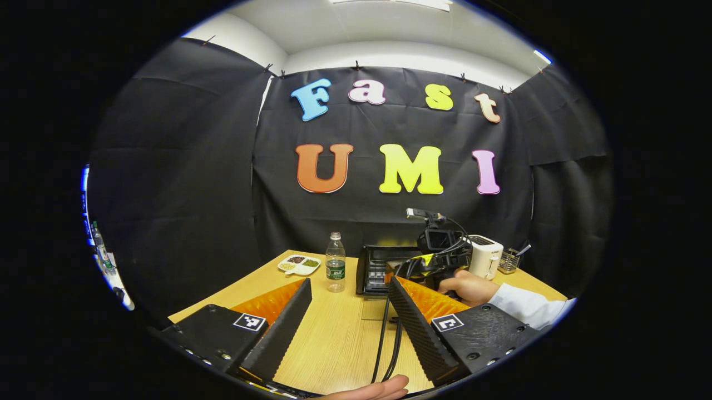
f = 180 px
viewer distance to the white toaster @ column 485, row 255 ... 16.9 inches.
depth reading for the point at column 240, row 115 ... 27.3 inches.
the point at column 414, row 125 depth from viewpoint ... 34.0 inches.
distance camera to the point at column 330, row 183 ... 35.5 inches.
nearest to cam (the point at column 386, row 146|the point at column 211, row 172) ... The point at column 211, row 172.
